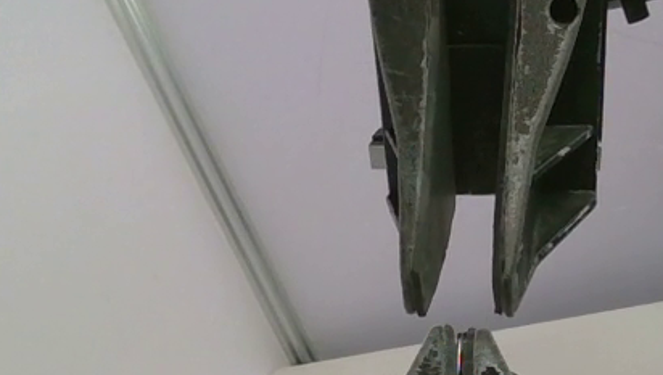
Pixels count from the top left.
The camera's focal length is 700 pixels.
**Question:** How far is point (612, 232) from where the picture was taken?
**Answer:** 0.794 metres

**Question:** How far is point (124, 354) from where the picture was taken?
**Answer:** 0.840 metres

**Question:** How far is point (560, 282) from where the picture was taken?
**Answer:** 0.844 metres

**Question:** How far is point (639, 335) from where the picture was taken?
**Answer:** 0.685 metres

